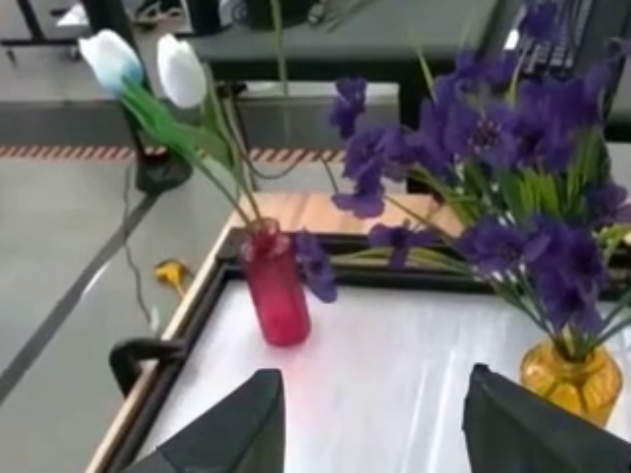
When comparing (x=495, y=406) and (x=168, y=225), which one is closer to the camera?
(x=495, y=406)

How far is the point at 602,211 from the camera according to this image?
32.2 cm

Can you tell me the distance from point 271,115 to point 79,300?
1.221 meters

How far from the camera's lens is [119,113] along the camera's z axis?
3281 millimetres

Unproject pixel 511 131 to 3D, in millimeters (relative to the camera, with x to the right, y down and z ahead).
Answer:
(84, -45, 275)

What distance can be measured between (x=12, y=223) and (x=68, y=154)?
52.4 cm

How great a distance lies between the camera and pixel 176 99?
438mm

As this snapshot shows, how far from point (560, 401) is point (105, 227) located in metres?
2.249

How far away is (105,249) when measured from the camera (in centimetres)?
235.1

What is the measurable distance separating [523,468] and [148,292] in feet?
6.951

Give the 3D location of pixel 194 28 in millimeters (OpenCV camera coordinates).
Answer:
(-182, -311, 985)

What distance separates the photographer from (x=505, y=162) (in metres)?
0.271

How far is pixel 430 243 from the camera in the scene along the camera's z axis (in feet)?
1.116

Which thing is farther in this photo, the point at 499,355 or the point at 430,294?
the point at 430,294

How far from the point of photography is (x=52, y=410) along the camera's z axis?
1764mm

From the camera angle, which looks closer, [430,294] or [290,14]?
[430,294]

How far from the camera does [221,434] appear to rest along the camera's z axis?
78 mm

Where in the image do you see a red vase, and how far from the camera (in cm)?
(279, 290), 61.3 cm
